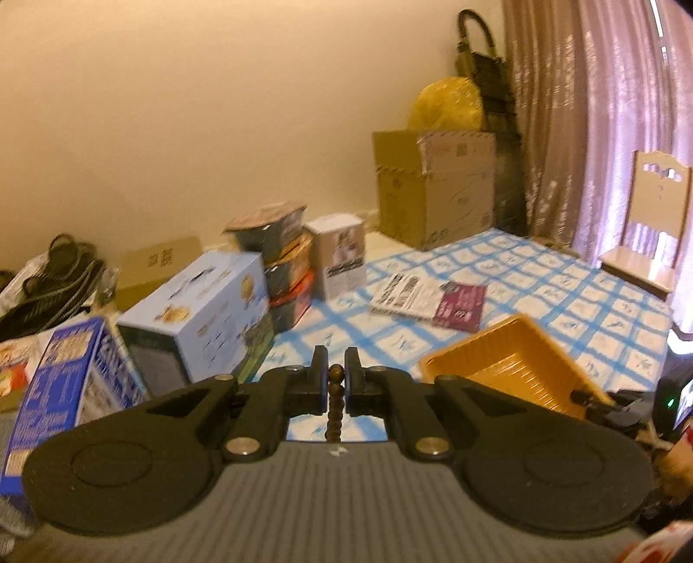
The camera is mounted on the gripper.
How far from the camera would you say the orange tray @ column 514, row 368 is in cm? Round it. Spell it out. Forty-seven centimetres
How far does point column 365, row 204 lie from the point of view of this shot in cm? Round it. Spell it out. One hundred forty-seven centimetres
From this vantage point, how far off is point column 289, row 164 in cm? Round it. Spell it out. One hundred twenty-four centimetres
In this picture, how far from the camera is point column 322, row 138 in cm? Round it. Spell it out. One hundred twenty-seven centimetres
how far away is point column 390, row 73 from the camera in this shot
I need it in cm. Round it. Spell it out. One hundred thirty centimetres
